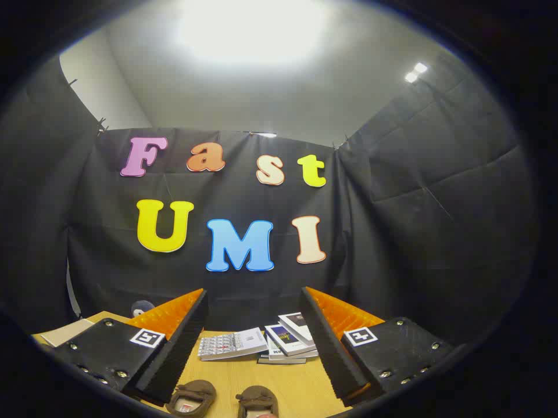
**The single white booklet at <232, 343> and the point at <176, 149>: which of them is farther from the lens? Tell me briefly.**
Probably the point at <176, 149>.

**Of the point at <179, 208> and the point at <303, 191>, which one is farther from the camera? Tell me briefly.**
My answer is the point at <303, 191>.

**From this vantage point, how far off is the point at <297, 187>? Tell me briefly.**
Somewhere near 120.0 cm.

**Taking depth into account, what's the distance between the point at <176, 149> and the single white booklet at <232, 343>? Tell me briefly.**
They're about 124.6 cm apart.

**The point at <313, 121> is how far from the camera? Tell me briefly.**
The camera is 276.8 cm from the point at <313, 121>.

